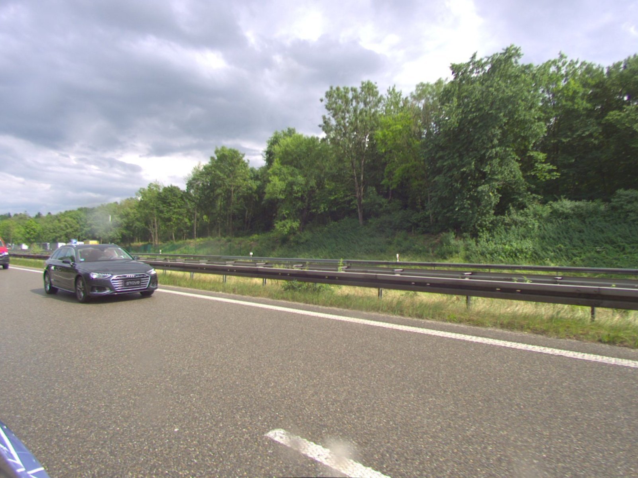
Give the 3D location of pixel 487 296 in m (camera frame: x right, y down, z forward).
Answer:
(2.98, 1.00, 7.05)

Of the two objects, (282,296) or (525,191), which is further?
(525,191)

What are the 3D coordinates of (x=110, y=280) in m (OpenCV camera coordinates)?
(-5.69, 1.10, 10.85)

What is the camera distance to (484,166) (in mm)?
32296

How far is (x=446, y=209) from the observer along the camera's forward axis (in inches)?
1327

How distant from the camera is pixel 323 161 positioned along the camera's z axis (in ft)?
161

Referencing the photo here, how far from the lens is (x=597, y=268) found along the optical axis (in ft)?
75.0

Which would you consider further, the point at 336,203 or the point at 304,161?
the point at 336,203

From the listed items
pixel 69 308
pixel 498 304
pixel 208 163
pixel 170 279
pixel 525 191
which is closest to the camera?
pixel 498 304

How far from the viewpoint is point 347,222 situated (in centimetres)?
4533

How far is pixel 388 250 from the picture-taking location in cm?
3750

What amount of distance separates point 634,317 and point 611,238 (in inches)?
968

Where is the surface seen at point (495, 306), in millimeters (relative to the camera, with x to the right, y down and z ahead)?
(3271, 1214, 7372)

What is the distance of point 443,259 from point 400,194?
1647cm

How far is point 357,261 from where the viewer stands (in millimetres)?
34051

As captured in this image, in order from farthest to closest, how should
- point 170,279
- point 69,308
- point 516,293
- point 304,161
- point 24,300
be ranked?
point 304,161 → point 170,279 → point 24,300 → point 69,308 → point 516,293

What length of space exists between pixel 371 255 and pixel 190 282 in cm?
2661

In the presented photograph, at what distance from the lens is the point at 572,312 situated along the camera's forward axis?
6476 mm

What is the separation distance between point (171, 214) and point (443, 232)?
185ft

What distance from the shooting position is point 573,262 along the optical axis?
87.9 feet

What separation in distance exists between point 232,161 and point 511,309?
2405 inches

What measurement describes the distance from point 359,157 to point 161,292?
125 feet

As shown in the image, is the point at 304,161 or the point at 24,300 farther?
the point at 304,161
